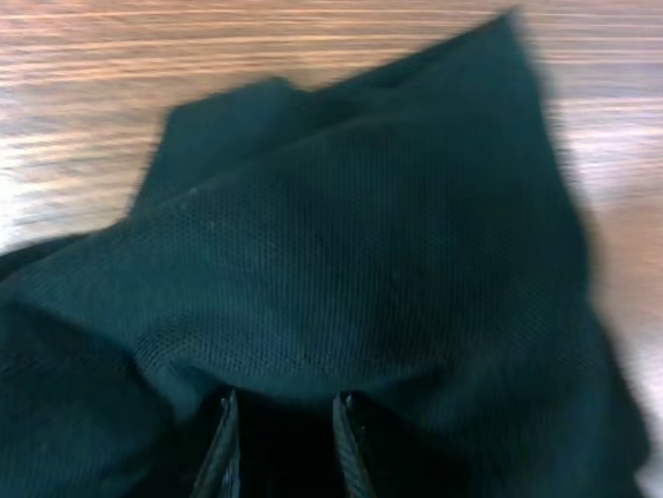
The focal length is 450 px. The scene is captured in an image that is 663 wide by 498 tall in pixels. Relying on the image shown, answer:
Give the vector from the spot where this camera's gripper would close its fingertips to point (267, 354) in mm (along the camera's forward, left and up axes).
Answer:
(5, 5, 10)

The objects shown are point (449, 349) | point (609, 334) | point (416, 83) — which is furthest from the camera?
point (609, 334)

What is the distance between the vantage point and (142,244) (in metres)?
0.10

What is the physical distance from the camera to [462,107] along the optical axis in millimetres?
156

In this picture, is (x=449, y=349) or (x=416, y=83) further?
(x=416, y=83)

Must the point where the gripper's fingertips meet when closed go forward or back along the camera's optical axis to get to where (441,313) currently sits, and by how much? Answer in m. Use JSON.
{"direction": "forward", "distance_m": 0.024}

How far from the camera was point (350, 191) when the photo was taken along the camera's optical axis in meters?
0.11

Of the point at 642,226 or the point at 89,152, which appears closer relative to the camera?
the point at 89,152

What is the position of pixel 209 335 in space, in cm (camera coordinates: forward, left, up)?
(9.9, 2.8, -2.0)

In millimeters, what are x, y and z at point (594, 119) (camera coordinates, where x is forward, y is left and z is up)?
(187, -104, 51)

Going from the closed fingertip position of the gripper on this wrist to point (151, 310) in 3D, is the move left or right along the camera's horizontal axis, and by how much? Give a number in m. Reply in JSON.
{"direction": "left", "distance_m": 0.031}

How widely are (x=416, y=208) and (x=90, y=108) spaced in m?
0.10

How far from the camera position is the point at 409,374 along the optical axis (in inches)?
4.38

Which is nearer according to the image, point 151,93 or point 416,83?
point 151,93

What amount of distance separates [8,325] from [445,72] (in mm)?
151

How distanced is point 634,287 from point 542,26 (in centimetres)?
11.1

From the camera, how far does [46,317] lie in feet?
0.32

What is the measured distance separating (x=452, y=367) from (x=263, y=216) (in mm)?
62

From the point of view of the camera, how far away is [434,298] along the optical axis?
118mm

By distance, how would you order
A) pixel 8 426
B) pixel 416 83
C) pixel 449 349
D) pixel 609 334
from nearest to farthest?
1. pixel 8 426
2. pixel 449 349
3. pixel 416 83
4. pixel 609 334

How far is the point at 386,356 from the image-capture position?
10.8 cm

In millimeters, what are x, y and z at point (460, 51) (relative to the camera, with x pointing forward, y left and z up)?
(162, -45, 69)

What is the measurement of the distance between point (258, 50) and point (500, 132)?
8.7cm

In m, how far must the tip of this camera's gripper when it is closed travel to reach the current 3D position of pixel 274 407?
0.009

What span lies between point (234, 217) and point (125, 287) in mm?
29

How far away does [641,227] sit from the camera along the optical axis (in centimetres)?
19.7

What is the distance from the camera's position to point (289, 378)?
0.10 m
